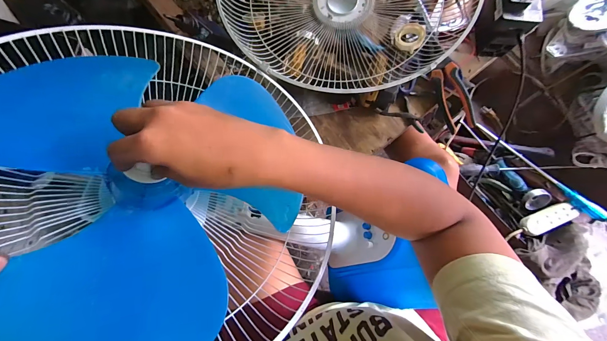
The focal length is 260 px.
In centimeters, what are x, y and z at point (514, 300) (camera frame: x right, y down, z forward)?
(16.3, 10.1, 20.5)

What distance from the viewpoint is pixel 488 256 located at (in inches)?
9.25

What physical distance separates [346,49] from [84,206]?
0.463 m

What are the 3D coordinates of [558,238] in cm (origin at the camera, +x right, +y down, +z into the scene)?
(68.9, 18.5, 71.5)

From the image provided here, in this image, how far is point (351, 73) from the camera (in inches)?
18.24

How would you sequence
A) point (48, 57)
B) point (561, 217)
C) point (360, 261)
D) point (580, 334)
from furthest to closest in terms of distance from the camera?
point (561, 217) > point (360, 261) > point (48, 57) > point (580, 334)

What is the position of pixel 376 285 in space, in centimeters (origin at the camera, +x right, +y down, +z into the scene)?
(14.0, 22.0, 50.6)

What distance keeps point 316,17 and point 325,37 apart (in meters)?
0.045

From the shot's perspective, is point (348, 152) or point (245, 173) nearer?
point (245, 173)

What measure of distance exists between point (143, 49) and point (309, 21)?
296 millimetres

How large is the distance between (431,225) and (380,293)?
0.298 m

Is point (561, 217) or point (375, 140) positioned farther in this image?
point (561, 217)

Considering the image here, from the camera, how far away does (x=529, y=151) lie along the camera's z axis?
721 mm

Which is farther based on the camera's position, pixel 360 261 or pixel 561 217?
pixel 561 217

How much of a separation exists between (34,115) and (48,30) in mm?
101

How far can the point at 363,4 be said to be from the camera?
499 mm

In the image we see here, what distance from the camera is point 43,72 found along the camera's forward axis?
32.4 centimetres

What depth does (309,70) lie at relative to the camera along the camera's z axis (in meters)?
0.468

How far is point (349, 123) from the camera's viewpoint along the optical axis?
0.527 meters

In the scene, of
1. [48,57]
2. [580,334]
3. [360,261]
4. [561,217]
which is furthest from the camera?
[561,217]

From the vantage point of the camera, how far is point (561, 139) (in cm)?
68.2

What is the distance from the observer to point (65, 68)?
0.341 m

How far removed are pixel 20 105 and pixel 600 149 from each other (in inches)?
42.97
